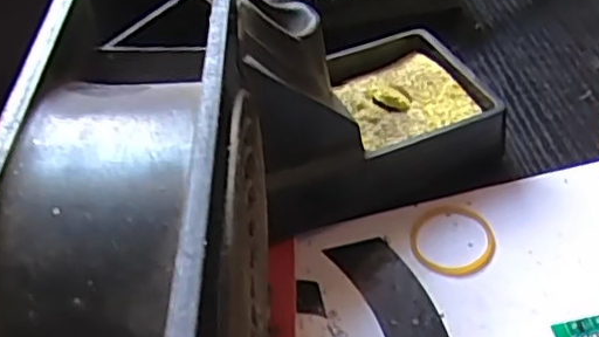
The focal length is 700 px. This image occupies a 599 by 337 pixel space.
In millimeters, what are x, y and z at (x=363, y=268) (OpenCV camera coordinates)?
(23, 36, 254)

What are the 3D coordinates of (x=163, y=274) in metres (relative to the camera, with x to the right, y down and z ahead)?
(-0.021, 0.017, 0.111)

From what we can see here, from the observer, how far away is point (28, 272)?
0.367 feet

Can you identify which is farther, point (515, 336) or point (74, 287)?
point (515, 336)

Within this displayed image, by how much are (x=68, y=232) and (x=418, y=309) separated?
14.9 cm

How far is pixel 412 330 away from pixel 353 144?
7.1cm

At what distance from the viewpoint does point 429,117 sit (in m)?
0.280

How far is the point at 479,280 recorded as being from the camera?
0.243 m

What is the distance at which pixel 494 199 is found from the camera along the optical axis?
267mm

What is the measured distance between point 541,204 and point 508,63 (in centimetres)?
8.4

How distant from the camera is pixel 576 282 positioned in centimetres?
23.7

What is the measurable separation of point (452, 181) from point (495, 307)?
0.063 meters

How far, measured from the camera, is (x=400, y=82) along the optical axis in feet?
0.976

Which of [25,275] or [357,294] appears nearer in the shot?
[25,275]

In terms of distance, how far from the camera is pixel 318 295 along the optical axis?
0.809 ft

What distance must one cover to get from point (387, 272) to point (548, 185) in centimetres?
7.5

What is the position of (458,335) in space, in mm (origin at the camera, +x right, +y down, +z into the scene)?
(53, 55, 228)

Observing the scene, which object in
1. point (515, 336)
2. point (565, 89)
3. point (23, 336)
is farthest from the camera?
point (565, 89)

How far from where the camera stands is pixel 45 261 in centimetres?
11.3

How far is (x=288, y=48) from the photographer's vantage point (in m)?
0.234

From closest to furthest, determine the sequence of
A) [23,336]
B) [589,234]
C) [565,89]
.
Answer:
1. [23,336]
2. [589,234]
3. [565,89]

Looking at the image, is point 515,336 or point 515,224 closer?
point 515,336

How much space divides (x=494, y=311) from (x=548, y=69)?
5.41 inches
